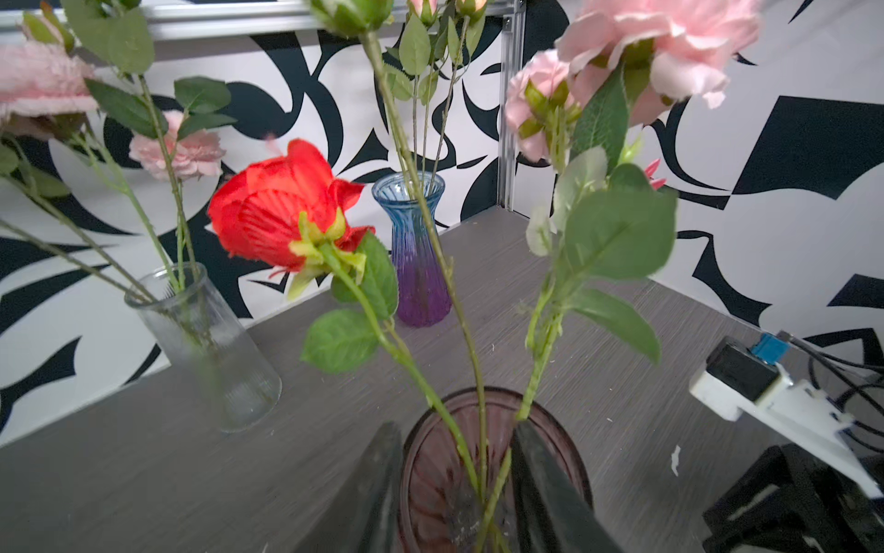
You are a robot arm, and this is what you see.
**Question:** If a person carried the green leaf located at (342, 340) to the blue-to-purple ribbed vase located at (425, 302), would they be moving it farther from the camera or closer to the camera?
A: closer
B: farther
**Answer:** B

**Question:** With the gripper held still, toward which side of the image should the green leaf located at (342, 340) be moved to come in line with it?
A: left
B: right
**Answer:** B

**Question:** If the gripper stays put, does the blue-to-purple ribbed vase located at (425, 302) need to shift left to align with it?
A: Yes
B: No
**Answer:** B

